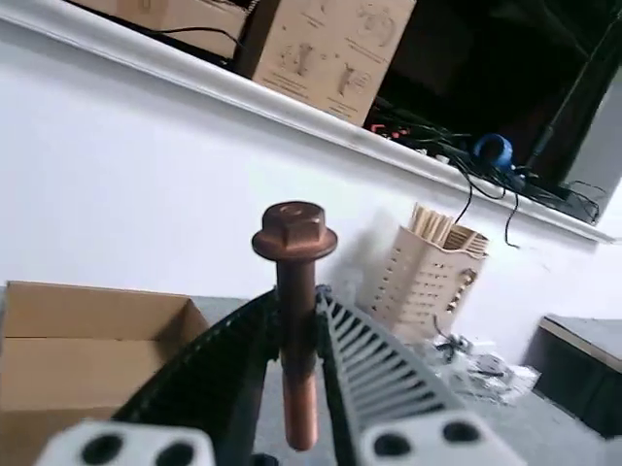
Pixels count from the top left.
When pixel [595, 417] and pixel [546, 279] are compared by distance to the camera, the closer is pixel [546, 279].
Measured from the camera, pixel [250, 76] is 55.3 centimetres away.
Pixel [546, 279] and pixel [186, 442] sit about 151.1 centimetres from each other.
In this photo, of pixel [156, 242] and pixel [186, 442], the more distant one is pixel [156, 242].
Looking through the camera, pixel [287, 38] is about 55.6 centimetres away.
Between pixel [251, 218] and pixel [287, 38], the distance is 23.3 centimetres.
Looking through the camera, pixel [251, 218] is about 56.8 centimetres away.
